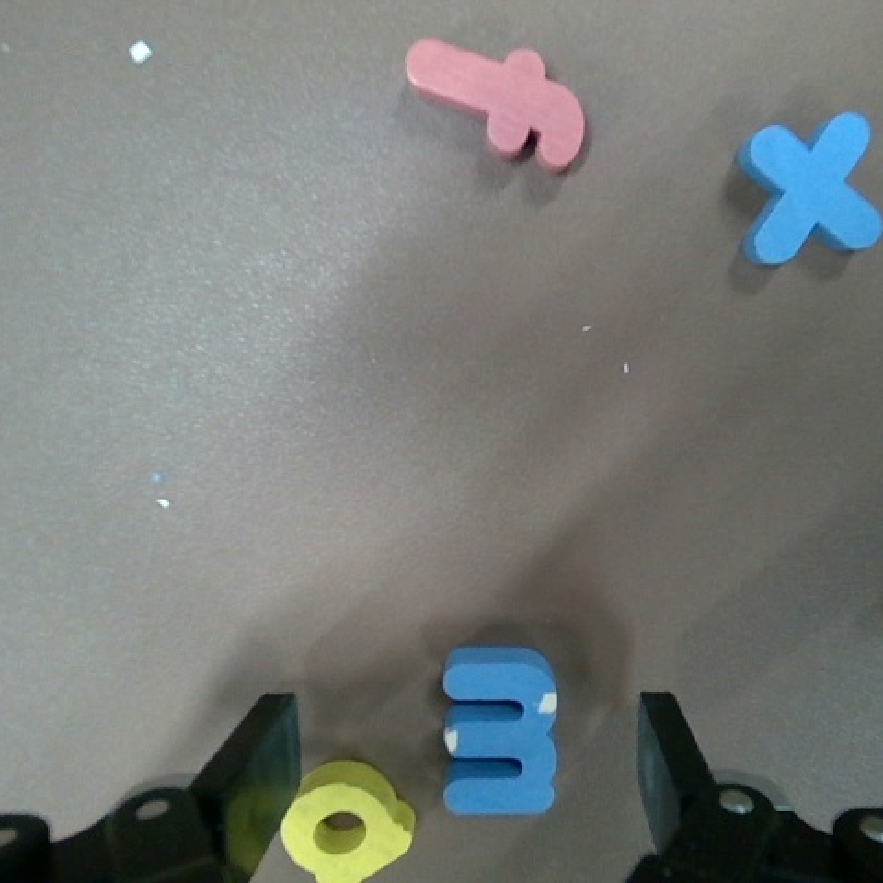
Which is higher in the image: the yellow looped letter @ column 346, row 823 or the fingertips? the fingertips
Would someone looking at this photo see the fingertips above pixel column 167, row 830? yes
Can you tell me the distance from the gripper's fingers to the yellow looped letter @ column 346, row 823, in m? 0.036m
